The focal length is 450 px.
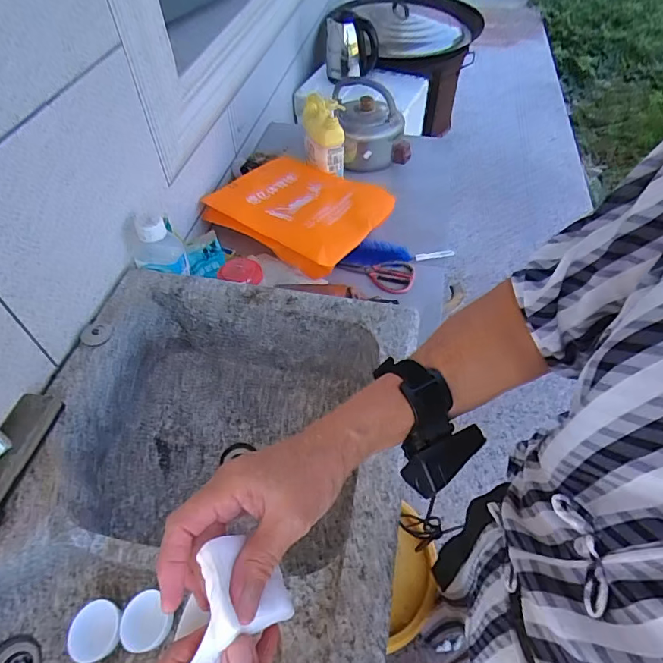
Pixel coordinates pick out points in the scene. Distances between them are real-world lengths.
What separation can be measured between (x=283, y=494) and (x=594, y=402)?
0.614ft

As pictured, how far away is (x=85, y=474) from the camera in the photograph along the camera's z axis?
28.76 inches

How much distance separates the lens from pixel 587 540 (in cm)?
24.3

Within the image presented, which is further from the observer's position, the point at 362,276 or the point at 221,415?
the point at 362,276

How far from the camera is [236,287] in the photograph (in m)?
0.800

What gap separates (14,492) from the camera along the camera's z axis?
0.582m

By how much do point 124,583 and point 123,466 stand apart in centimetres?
25.0

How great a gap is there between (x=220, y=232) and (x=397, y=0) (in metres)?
1.241

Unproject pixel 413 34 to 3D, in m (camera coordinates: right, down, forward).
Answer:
(0.307, -1.107, 1.687)

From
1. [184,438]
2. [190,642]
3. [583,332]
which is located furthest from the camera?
[184,438]

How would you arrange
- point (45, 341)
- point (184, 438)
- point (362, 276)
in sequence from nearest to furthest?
point (45, 341) < point (184, 438) < point (362, 276)

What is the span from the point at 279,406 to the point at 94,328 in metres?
0.354

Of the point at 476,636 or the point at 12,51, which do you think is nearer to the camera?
the point at 476,636

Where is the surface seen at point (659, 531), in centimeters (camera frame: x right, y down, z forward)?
(14.6, 8.9, 20.2)

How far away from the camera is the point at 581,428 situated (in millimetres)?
255

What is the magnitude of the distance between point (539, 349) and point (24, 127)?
665mm

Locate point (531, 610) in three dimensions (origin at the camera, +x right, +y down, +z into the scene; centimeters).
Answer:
(14.2, 19.7, 32.1)

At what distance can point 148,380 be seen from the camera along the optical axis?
2.939 ft

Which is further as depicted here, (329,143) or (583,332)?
(329,143)

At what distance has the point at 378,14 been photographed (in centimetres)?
164.7

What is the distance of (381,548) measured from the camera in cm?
54.1

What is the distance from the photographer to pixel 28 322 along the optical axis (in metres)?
0.635

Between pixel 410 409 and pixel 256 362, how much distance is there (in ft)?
2.000
